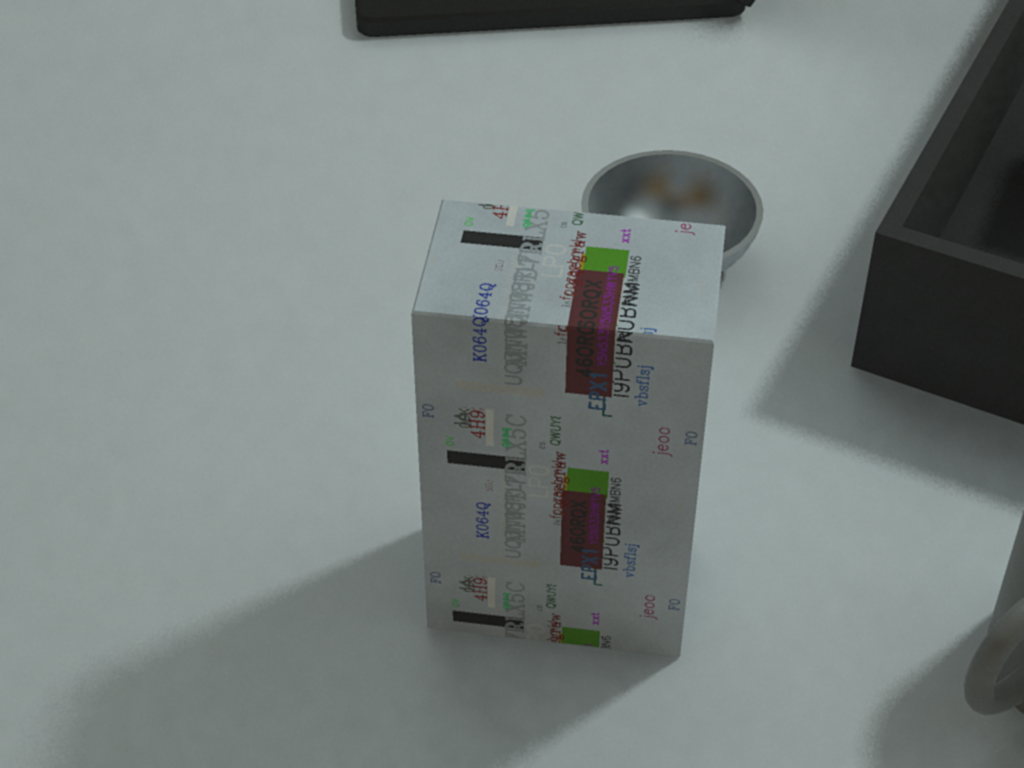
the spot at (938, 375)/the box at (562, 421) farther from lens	The spot at (938, 375)
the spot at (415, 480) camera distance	29.2 inches
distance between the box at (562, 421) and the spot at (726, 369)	8.0 inches
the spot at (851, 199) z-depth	34.2 inches
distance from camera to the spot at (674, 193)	33.5 inches
